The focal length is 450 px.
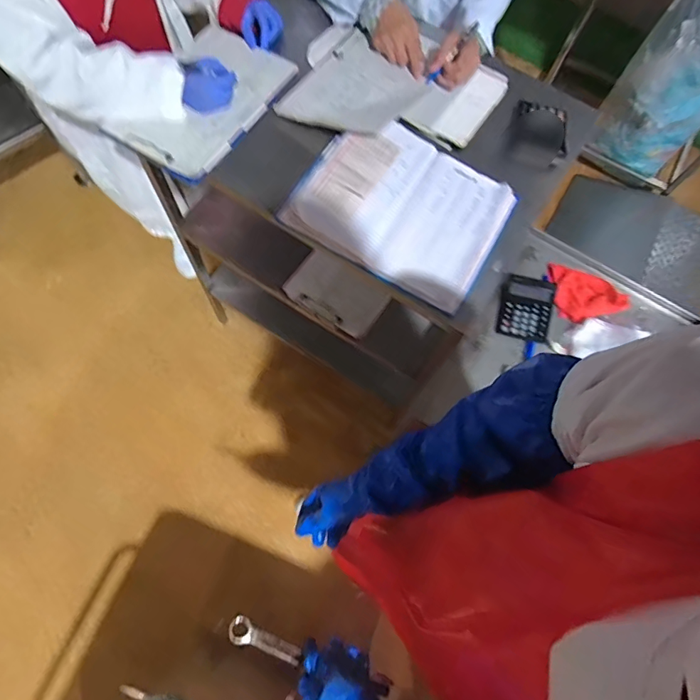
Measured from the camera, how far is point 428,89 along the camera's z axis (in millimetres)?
948

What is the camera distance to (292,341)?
147.5cm

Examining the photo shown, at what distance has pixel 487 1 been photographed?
0.971 m

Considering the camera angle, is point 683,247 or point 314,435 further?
point 683,247

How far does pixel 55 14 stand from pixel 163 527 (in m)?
1.418

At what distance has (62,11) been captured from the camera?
2.697ft

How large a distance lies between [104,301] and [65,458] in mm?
630

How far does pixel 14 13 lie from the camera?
0.759 m

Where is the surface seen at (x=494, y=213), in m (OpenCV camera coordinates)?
(0.267, -0.254, 0.845)

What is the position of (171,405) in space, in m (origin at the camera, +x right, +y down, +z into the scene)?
(-0.658, 0.203, 1.679)

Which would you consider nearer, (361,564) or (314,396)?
(361,564)

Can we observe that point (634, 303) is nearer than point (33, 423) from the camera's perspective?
Yes

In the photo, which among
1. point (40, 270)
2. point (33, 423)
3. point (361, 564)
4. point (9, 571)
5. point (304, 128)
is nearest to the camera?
point (304, 128)

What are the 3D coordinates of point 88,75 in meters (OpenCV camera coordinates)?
(-0.469, -0.493, 0.816)

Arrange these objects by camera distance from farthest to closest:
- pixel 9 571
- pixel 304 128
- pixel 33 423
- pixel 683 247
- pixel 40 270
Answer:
pixel 683 247 → pixel 40 270 → pixel 33 423 → pixel 9 571 → pixel 304 128

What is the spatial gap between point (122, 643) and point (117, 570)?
224 mm

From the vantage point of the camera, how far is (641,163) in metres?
2.338

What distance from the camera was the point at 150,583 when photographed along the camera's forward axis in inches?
59.72

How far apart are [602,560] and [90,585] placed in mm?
1696

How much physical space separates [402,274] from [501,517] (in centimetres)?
44.5

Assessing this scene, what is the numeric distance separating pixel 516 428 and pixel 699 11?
83.85 inches

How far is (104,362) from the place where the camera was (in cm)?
173.5

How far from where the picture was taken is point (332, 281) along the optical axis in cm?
112.1
